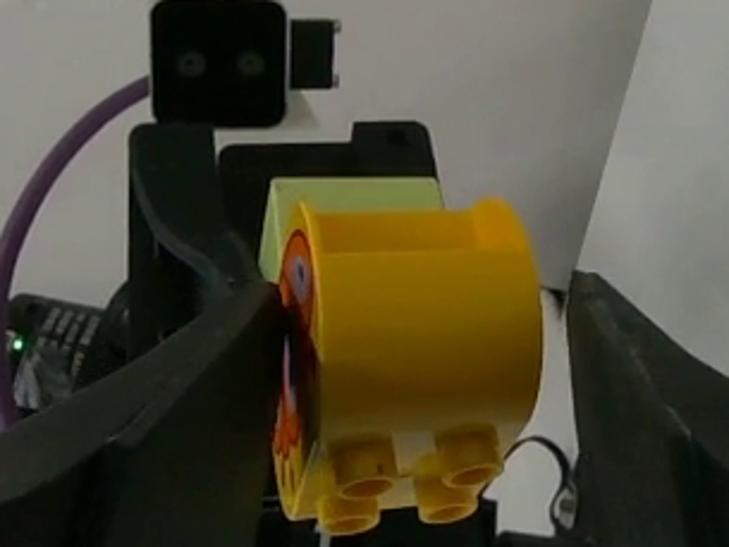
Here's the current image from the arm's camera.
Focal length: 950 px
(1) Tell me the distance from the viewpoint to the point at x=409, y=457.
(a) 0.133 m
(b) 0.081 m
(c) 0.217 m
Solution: (a)
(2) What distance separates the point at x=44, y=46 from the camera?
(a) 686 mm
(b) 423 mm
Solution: (a)
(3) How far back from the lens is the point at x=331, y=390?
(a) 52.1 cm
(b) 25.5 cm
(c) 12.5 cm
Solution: (c)
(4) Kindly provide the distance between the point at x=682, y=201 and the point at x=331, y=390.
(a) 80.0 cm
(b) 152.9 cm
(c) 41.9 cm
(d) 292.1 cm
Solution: (c)
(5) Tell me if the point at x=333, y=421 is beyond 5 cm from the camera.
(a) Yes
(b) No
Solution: (a)
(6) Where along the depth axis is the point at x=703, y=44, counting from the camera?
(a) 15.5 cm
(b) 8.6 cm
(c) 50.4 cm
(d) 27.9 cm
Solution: (c)
